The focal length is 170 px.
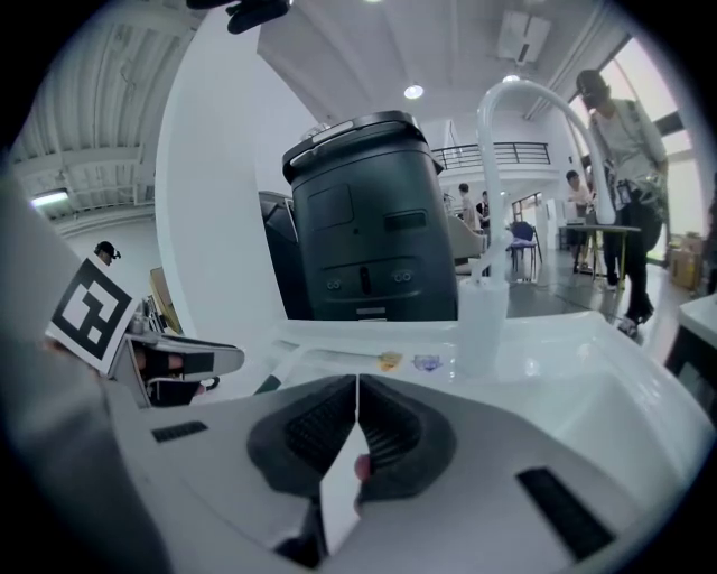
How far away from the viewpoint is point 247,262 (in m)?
0.368

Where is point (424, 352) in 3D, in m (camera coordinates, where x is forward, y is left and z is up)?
(0.238, -0.096, -0.097)

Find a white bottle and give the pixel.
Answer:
(483,318)

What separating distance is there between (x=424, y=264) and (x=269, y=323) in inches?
18.19

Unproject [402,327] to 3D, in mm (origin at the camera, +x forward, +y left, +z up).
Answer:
(279, -72, -67)

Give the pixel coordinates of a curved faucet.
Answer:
(524, 88)

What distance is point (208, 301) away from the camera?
280 mm

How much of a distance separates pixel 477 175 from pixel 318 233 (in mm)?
5825

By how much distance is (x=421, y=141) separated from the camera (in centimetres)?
40.6

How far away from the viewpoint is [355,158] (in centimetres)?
43.5

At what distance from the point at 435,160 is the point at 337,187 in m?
0.338

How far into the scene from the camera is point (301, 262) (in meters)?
0.628

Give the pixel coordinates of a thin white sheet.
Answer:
(343, 489)

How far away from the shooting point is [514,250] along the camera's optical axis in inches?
89.01

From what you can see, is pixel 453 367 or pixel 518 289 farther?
pixel 518 289

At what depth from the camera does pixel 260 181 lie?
0.911 m

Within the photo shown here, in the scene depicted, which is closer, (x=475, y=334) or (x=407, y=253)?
(x=475, y=334)

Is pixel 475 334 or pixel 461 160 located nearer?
pixel 475 334

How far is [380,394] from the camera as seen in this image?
80 mm

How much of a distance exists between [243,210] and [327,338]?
0.375m
